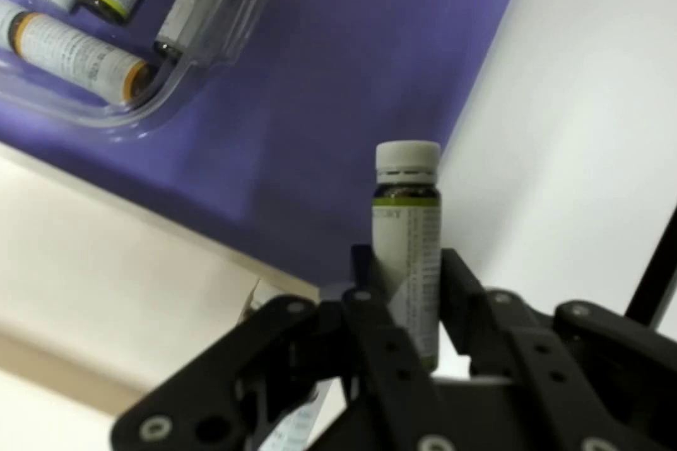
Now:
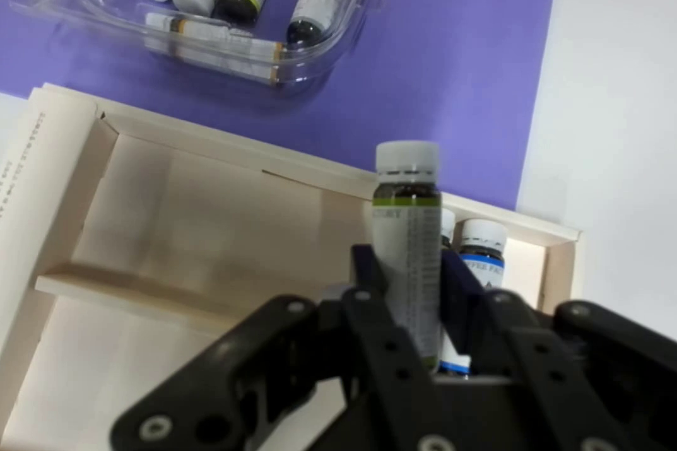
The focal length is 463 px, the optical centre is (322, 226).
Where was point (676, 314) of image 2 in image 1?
hidden
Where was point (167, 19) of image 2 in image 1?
[9, 16]
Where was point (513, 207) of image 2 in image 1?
hidden
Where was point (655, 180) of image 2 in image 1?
[542, 283]
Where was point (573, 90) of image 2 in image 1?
[482, 163]
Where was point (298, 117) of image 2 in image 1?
[160, 147]
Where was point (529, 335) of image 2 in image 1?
on the gripper
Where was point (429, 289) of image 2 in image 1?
moved
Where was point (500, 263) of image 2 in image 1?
hidden
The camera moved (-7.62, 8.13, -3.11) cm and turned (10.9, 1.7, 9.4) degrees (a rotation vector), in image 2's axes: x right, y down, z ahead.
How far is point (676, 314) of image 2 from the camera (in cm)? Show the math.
Same point in image 1: hidden, so can't triangulate
Estimated depth: about 24.7 cm
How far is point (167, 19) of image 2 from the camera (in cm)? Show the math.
Same point in image 1: (9, 16)
Lens distortion: small
Corrected for the turn = (9, 16) rotated by (-10.9, -1.7, -9.4) degrees = (-16, 163)
Shift in x = -16 - 167 = -183 px
Pixels from centre = -16 - 322 = -338 px
Depth = (focal length * move right - pixels from centre * move ahead) / shift = (463 * (-7.62) - (-338) * (-3.11)) / (-183) = (-3528.06 - 1051.18) / (-183) = -4579.24 / (-183) = 25.0 cm
